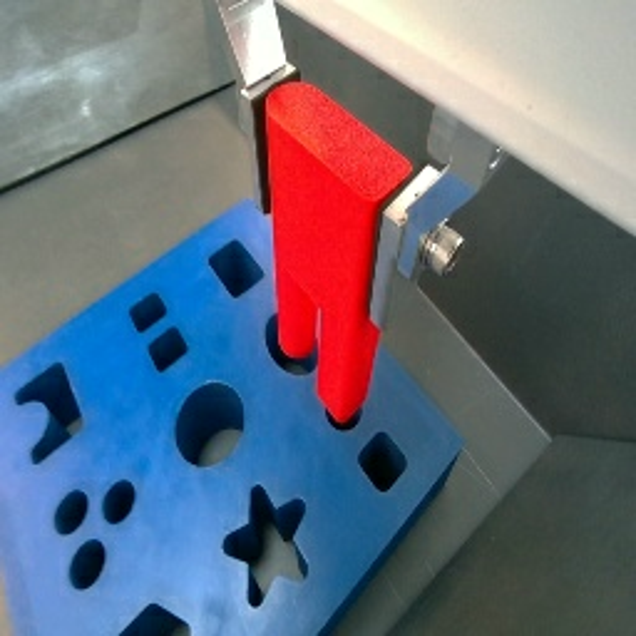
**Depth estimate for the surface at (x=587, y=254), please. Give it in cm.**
about 23.3 centimeters

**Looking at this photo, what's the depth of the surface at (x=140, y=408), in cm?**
about 24.4 centimeters

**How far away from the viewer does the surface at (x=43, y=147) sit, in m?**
about 0.447 meters

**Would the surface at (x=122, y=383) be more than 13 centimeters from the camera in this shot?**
yes

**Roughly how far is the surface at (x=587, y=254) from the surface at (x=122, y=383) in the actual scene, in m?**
about 0.298 meters

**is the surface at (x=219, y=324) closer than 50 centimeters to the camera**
yes

